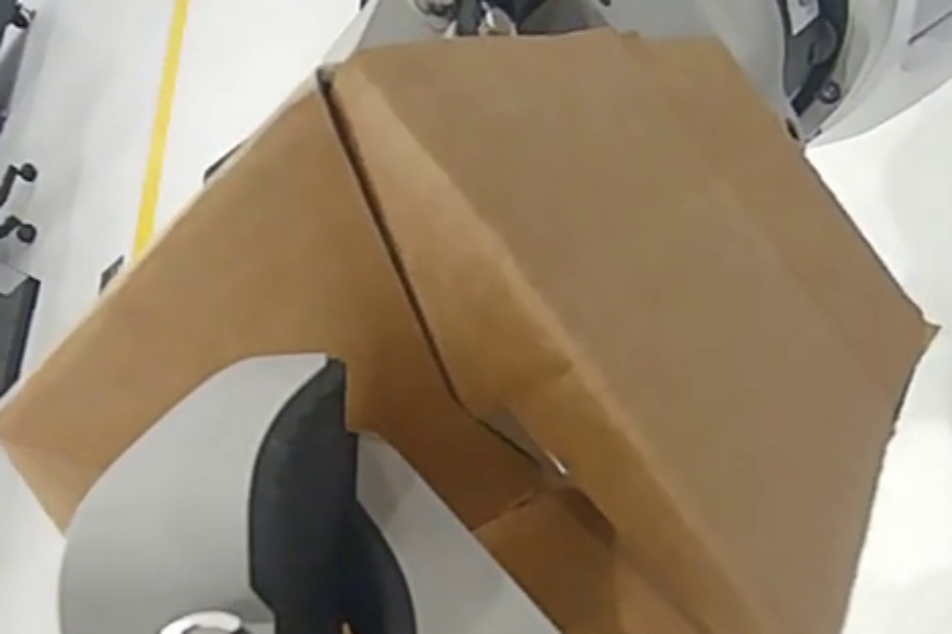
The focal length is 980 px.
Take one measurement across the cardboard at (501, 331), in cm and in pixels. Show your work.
True size ≈ 9.3 cm
Edge pixels: (193, 202), (873, 488)
Size in pixels = √((873 − 193)² + (488 − 202)²) = 738 px
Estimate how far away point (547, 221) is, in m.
0.11
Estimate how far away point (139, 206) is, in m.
2.77
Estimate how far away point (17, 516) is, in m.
2.67
